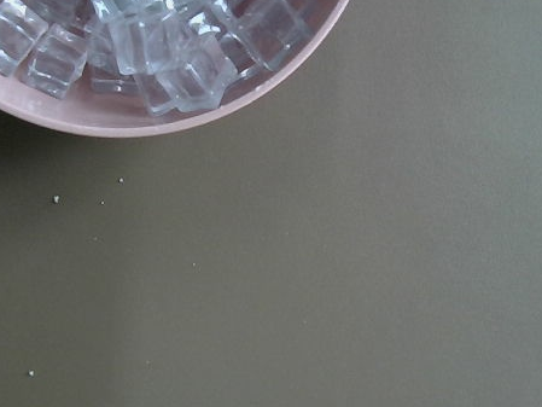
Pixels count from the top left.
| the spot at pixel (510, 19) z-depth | 31 cm |
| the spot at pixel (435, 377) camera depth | 33 cm |
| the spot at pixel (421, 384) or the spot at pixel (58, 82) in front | the spot at pixel (58, 82) |
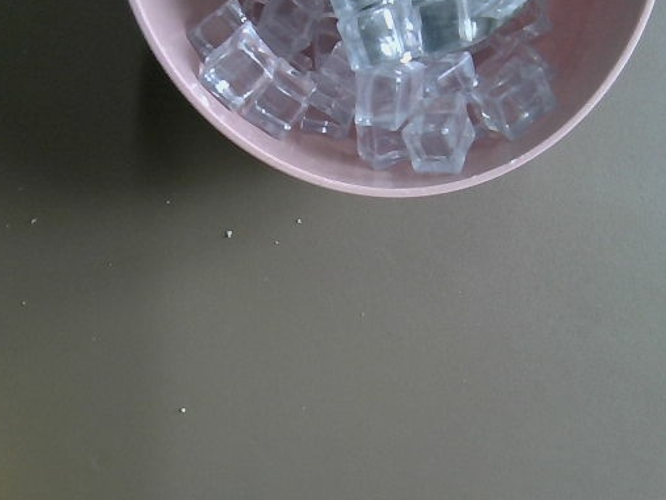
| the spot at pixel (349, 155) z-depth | 27 cm |
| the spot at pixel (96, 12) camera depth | 30 cm |
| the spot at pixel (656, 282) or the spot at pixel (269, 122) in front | the spot at pixel (269, 122) |
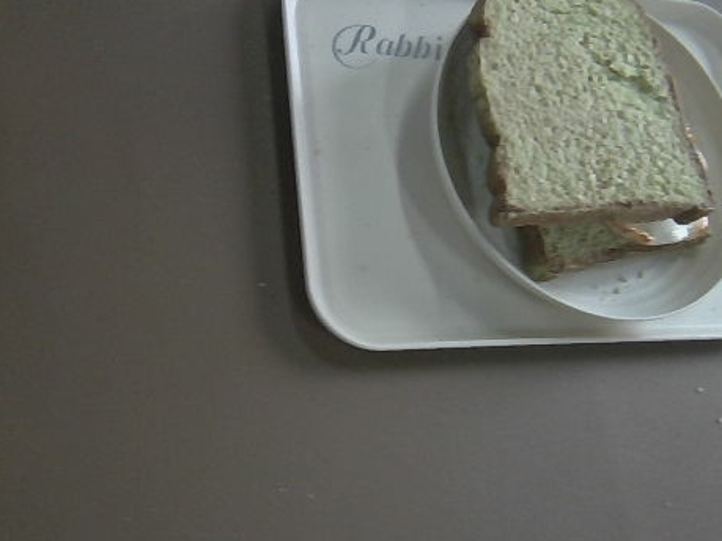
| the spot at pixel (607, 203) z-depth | 37 cm |
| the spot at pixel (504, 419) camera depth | 38 cm |
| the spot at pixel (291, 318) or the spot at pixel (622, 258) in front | the spot at pixel (291, 318) |
